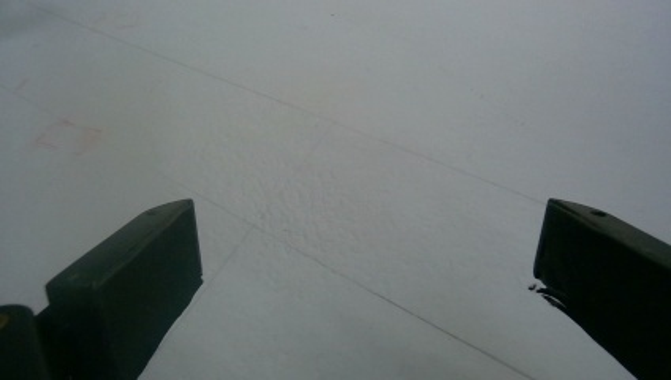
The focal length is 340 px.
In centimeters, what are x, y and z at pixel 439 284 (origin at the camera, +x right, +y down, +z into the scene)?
(5.4, 4.8, 17.8)

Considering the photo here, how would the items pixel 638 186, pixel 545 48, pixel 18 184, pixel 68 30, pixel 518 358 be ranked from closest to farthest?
1. pixel 518 358
2. pixel 638 186
3. pixel 18 184
4. pixel 545 48
5. pixel 68 30

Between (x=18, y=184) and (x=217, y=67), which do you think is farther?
(x=217, y=67)

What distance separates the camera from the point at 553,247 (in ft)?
0.282

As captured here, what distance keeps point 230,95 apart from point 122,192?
0.104m

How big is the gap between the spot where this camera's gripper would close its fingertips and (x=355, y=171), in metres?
0.109

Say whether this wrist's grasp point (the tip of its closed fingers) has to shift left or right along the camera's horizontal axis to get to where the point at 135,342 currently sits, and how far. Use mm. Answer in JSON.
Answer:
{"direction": "left", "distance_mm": 47}

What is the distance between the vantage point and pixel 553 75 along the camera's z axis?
0.255 meters

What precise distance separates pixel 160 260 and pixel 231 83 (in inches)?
9.08

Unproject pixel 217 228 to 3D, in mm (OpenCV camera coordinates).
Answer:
(-69, 23, 204)

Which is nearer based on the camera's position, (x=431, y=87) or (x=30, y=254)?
(x=30, y=254)

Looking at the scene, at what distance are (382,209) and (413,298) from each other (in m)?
0.054

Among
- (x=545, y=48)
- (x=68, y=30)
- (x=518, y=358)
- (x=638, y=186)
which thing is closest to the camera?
(x=518, y=358)

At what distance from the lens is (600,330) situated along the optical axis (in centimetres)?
7.5

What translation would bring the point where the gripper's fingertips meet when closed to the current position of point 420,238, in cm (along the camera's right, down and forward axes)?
(3.9, 1.8, 8.0)

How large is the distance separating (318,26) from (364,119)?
12.2 cm

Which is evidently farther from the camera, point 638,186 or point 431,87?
point 431,87

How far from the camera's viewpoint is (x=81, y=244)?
0.205m

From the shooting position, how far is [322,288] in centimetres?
18.0

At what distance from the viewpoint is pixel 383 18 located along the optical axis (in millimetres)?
308

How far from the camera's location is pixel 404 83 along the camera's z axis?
26.1cm

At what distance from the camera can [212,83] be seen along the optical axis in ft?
0.905

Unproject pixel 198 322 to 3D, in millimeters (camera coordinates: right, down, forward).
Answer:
(-70, 67, 176)

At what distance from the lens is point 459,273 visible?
18.0cm

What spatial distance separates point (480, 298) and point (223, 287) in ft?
0.438

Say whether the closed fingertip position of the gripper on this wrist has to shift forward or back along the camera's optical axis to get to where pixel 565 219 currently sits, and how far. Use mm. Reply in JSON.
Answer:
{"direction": "back", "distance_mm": 31}

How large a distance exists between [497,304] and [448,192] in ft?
0.223
